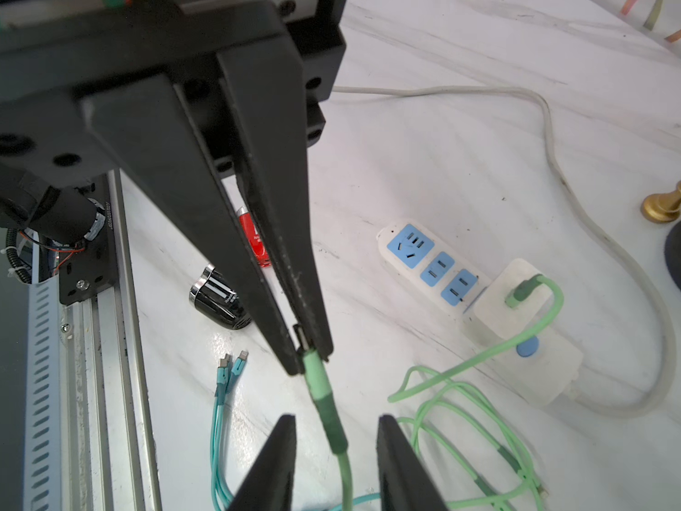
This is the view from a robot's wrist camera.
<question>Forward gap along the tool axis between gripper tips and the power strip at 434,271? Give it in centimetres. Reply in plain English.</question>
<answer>The along-axis distance from the fingertips to the power strip at 434,271 works out to 19.1 centimetres.</answer>
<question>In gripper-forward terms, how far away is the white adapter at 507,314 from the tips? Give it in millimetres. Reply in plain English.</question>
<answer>To be level with the white adapter at 507,314, the gripper must still advance 110 millimetres.</answer>
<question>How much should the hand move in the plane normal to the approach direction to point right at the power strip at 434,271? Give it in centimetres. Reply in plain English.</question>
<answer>The in-plane displacement from the gripper axis to the power strip at 434,271 amounts to 9.0 centimetres right and 4.6 centimetres down.</answer>
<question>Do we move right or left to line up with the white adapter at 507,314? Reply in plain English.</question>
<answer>Compared with the jaws, the white adapter at 507,314 is off to the right.</answer>
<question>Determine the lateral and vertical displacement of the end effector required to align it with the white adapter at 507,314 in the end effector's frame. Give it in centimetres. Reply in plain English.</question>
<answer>The sideways and vertical offset from the gripper's axis to the white adapter at 507,314 is 11.6 centimetres right and 3.4 centimetres down.</answer>
